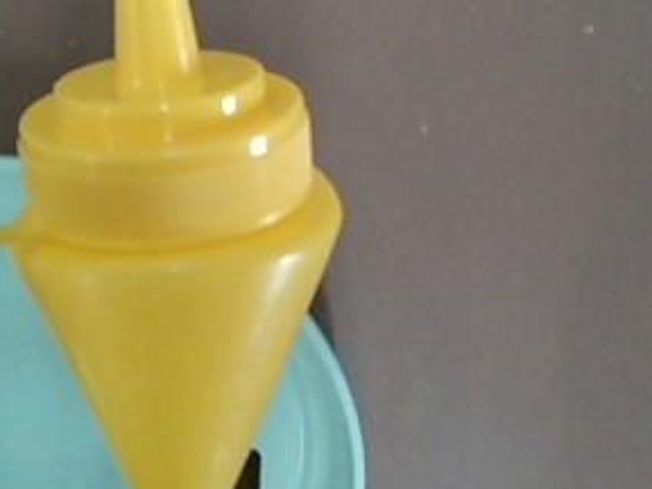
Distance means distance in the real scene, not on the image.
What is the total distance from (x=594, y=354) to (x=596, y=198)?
0.053 m

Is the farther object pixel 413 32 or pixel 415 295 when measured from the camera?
pixel 415 295

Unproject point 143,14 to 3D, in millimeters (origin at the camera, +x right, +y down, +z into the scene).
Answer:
(-25, -31, 115)

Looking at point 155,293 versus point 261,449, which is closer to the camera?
point 155,293

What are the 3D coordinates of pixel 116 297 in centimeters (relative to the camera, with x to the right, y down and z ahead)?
(-2.6, 0.6, 10.7)

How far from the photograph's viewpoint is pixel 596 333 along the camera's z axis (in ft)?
0.931

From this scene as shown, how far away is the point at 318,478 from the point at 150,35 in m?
0.191

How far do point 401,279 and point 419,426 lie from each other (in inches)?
2.10

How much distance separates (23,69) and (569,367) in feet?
0.624

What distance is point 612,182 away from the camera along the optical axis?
0.264 meters

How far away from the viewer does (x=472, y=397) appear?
0.289m

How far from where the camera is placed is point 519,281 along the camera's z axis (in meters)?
0.274

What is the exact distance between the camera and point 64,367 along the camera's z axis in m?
0.264

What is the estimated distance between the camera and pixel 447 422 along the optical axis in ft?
0.956

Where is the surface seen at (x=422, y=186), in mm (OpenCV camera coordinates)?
(28, -17, 259)

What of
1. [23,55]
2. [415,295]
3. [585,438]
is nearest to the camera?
[23,55]

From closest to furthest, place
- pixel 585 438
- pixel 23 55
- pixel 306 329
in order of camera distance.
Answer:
pixel 23 55 → pixel 306 329 → pixel 585 438

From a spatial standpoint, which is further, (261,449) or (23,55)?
(261,449)

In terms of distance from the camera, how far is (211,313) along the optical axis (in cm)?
10.8

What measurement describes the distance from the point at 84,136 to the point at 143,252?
1.6 cm

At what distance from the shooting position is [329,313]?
27.2cm

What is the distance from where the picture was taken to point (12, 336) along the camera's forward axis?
25.7cm

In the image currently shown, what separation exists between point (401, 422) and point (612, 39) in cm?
13.5
